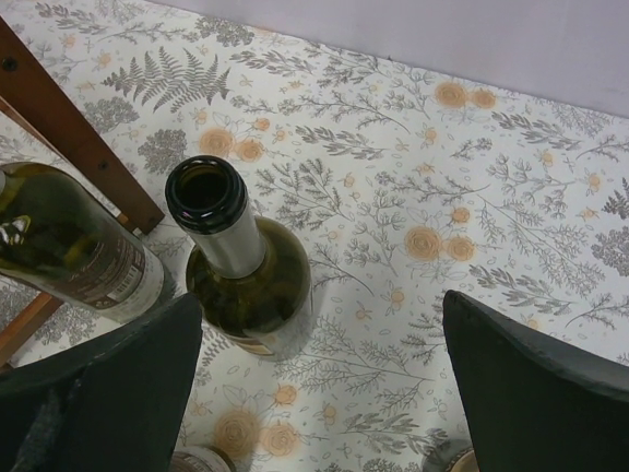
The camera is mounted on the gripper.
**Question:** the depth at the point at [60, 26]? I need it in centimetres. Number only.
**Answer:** 57.0

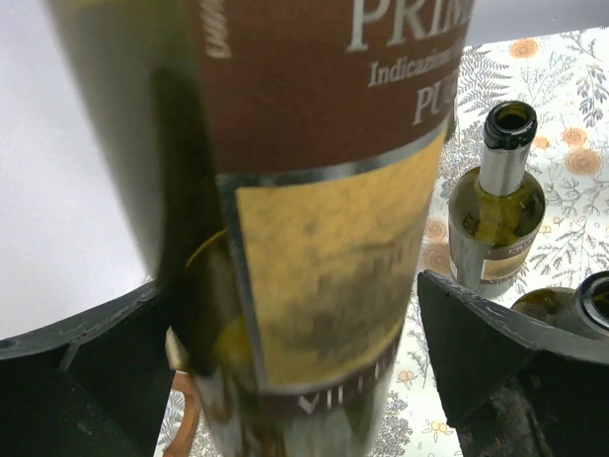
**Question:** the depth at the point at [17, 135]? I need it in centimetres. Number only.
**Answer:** 45.4

